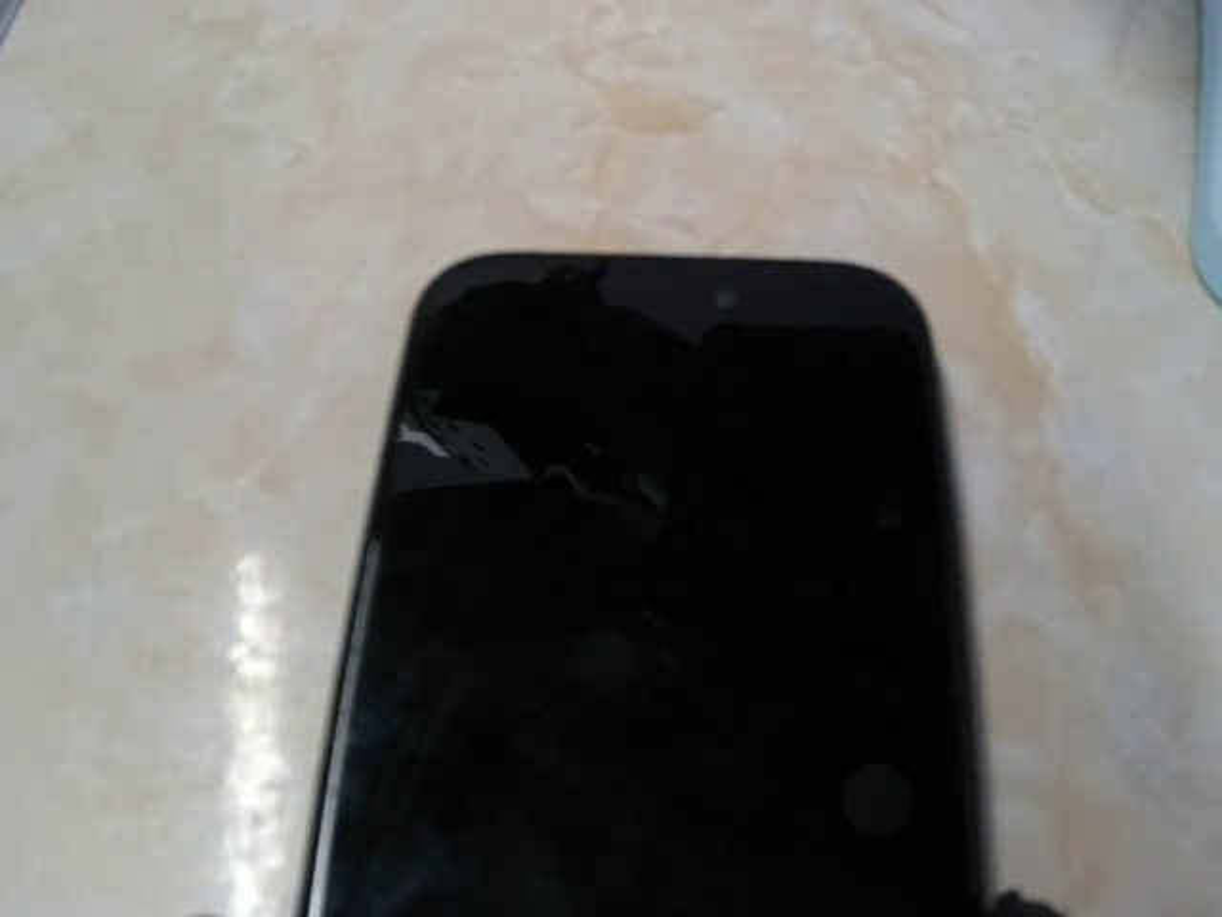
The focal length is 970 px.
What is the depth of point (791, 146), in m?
0.164
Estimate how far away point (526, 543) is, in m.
0.116
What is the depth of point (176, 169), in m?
0.165
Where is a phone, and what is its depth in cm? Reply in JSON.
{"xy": [655, 677], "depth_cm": 10.7}
